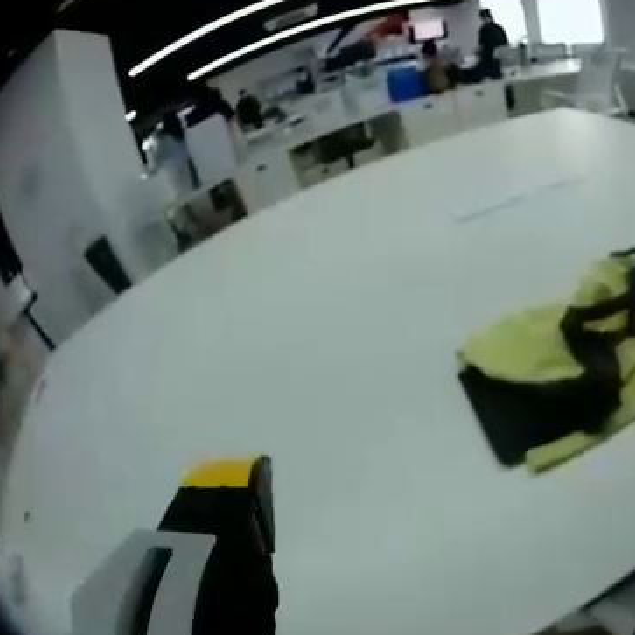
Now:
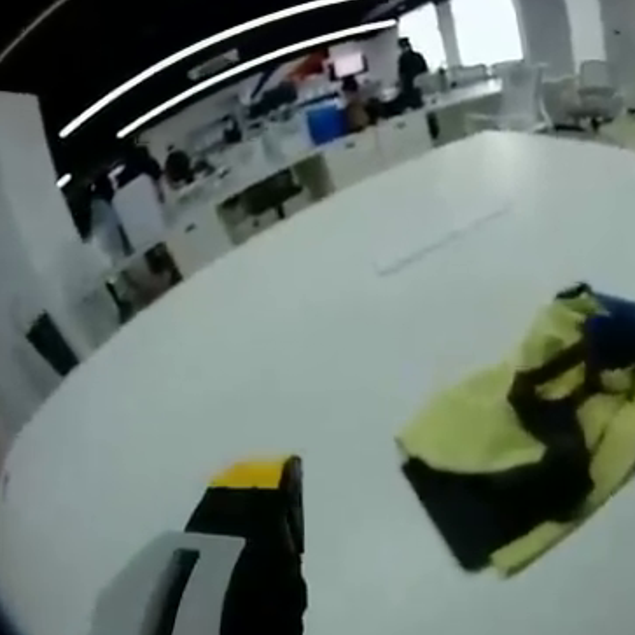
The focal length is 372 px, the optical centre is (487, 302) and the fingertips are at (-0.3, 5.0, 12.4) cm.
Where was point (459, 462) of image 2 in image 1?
[510, 372]
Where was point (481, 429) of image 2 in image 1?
[533, 348]
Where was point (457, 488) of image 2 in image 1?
[505, 394]
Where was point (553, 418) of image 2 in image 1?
[595, 346]
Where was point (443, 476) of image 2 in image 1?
[494, 383]
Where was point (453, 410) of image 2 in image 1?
[512, 330]
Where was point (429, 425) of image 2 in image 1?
[489, 341]
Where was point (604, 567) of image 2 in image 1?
[621, 479]
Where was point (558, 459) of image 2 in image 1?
[594, 382]
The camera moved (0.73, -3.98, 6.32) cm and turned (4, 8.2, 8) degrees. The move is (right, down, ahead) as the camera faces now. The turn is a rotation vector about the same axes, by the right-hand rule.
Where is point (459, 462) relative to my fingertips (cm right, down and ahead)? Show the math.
In image 1: (510, 372)
Lens distortion: too large to triangulate
Depth by eye ~ 28.6 cm
Right of the camera ~ -2.3 cm
Down from the camera ~ 13.2 cm
Offset = (right, down, depth) - fingertips = (-2.3, 13.2, 28.6) - (-0.3, 5.0, 12.4) = (-2.0, 8.2, 16.2) cm
Is that point where the fingertips would close? no
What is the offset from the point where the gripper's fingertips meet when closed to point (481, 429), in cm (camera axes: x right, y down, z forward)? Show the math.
In image 1: (533, 348)
Lens distortion: too large to triangulate
Depth by eye ~ 30.6 cm
Right of the camera ~ -0.5 cm
Down from the camera ~ 10.9 cm
Offset = (right, down, depth) - fingertips = (-0.5, 10.9, 30.6) - (-0.3, 5.0, 12.4) = (-0.2, 5.9, 18.2) cm
Is that point where the fingertips would close? no
